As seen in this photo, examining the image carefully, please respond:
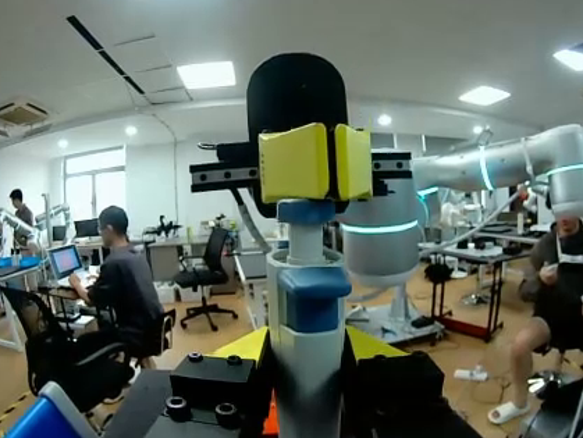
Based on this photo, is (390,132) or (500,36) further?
(390,132)

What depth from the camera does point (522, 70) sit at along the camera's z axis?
2.321 meters

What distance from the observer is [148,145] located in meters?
4.935

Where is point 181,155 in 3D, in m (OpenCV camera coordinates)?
(-2.008, -1.160, 5.042)

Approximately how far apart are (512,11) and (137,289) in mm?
3311

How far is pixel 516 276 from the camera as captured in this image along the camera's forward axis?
336.8 centimetres

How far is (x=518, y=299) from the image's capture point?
256.1cm

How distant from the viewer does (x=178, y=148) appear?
5030 mm

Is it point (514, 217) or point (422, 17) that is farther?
point (514, 217)

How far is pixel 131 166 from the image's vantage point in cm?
489.9

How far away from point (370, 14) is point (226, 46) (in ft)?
4.267

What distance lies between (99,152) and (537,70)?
7228 millimetres

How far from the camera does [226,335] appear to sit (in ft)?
8.408

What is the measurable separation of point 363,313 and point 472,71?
2991 mm

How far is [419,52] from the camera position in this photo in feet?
7.947

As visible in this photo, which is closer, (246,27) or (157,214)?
(246,27)

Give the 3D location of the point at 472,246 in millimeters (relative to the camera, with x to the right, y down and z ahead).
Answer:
(1582, 247, 2239)
